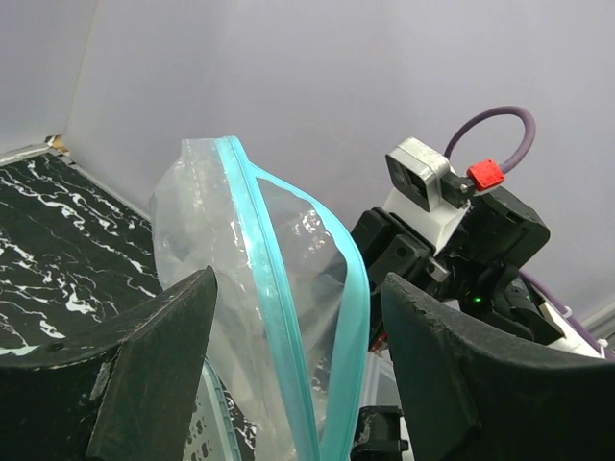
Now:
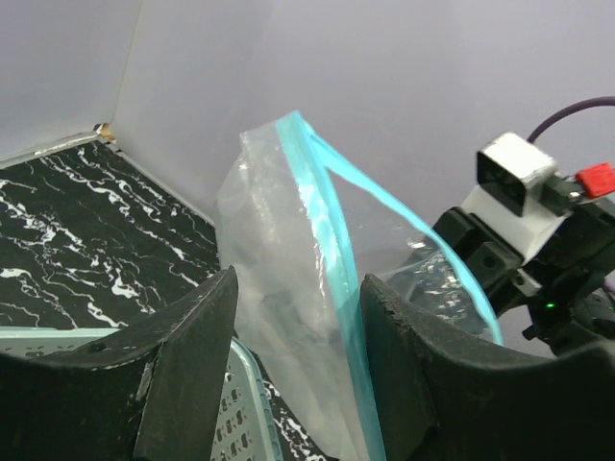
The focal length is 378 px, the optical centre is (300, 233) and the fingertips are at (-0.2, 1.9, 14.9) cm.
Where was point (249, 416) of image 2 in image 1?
[208, 425]
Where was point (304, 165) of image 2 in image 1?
[237, 175]
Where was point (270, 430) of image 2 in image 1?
[229, 437]
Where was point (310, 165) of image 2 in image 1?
[242, 174]
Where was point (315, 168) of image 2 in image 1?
[246, 177]
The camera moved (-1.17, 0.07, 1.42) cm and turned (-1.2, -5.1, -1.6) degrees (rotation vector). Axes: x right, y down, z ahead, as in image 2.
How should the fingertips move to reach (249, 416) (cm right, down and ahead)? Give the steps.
Match in image 1: (208, 425)
Lens distortion: small
With the camera's turn undone = (208, 425) rotated by (1.2, 5.1, 1.6) degrees = (239, 410)
Parallax in x = 239 − 249 = -10 px
Pixels from centre = 239 − 300 = -61 px
Depth = (focal length × move right − pixels from centre × move ahead) ÷ parallax = (378 × (-1.17) − (-61) × 1.42) ÷ (-10) = (-442.26 − (-86.62)) ÷ (-10) = -355.64 ÷ (-10) = 35.6 cm
Right of the camera ≈ -4.9 cm
Down from the camera ≈ 17.4 cm
From the fingertips = (right, down, depth) − fingertips = (-4.9, 17.4, 35.6) − (-0.2, 1.9, 14.9) = (-4.7, 15.5, 20.7) cm
Would closing now pinch that exact spot? no
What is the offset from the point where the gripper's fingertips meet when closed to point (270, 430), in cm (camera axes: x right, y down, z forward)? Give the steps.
Match in image 1: (229, 437)
Lens distortion: small
With the camera's turn undone = (229, 437) rotated by (1.2, 5.1, 1.6) degrees = (259, 423)
Parallax in x = 259 − 270 = -11 px
Pixels from centre = 259 − 300 = -41 px
Depth = (focal length × move right − pixels from centre × move ahead) ÷ parallax = (378 × (-1.17) − (-41) × 1.42) ÷ (-11) = (-442.26 − (-58.22)) ÷ (-11) = -384.04 ÷ (-11) = 34.9 cm
Right of the camera ≈ -2.8 cm
Down from the camera ≈ 18.4 cm
From the fingertips = (right, down, depth) − fingertips = (-2.8, 18.4, 34.9) − (-0.2, 1.9, 14.9) = (-2.6, 16.5, 20.0) cm
Would closing now pinch that exact spot? no
